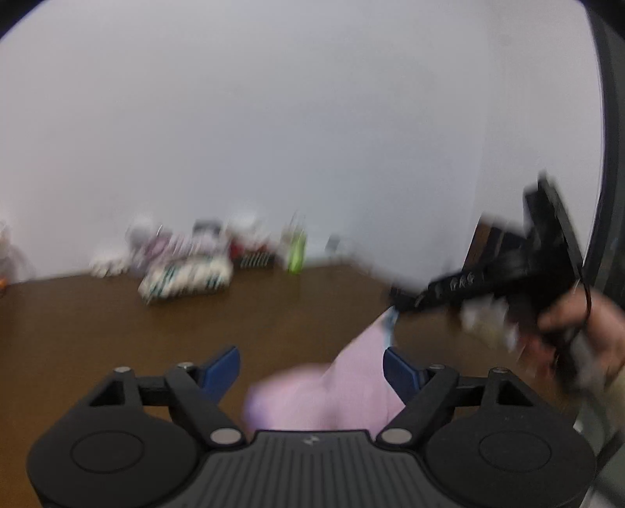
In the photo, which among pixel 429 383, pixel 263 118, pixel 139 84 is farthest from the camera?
pixel 263 118

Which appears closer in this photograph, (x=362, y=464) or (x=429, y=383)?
(x=362, y=464)

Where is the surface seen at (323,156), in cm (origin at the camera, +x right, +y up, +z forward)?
(3.0, 36.0, 77.2)

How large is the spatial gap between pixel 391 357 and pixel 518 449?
83 millimetres

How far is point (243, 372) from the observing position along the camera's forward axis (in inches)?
13.21

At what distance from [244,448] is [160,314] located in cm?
44.1

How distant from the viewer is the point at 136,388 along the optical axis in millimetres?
78

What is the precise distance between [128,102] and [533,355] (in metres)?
0.837

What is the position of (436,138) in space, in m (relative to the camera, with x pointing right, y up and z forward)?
(0.466, 0.552, 0.934)

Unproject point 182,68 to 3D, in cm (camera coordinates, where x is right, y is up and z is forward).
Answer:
(-31.1, 51.3, 50.0)

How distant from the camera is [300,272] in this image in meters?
0.646

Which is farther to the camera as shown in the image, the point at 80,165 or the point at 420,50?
the point at 420,50

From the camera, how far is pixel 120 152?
1.725 ft

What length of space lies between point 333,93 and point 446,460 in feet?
2.858

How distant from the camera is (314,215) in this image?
832mm

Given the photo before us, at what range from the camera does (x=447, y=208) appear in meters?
1.095

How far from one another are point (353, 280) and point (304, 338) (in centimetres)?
25.0

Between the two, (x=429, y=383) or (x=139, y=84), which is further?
(x=139, y=84)

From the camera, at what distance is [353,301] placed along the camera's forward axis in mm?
541

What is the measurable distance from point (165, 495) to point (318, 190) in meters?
0.829

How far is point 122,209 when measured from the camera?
1.917 ft

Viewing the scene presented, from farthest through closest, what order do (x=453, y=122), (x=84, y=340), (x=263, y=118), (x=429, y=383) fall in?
(x=453, y=122)
(x=263, y=118)
(x=84, y=340)
(x=429, y=383)

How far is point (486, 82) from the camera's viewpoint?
36.95 inches
